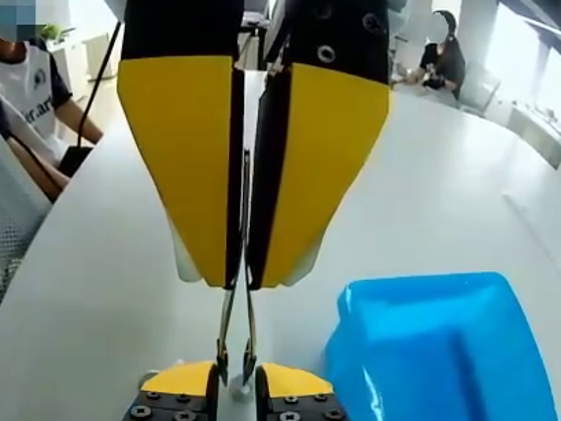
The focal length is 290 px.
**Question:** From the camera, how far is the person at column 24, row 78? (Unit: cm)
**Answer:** ~43.1 cm

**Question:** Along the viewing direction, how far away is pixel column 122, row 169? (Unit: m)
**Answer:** ~0.262 m

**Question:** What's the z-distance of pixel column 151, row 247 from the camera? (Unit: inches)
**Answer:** ~7.5 in

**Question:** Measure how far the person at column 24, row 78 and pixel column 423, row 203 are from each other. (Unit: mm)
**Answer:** ~822 mm

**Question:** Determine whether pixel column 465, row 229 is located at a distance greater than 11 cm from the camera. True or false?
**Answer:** true

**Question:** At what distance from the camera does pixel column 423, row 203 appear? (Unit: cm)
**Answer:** ~28.2 cm

